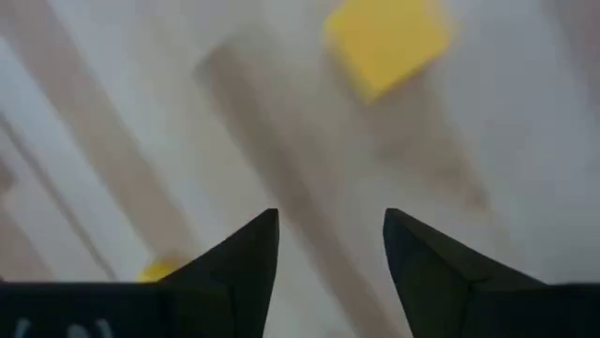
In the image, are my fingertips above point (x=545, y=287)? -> yes
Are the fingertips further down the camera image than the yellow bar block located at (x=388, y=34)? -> yes
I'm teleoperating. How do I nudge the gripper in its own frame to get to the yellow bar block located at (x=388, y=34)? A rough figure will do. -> 15 mm right, 62 mm up and 6 mm forward
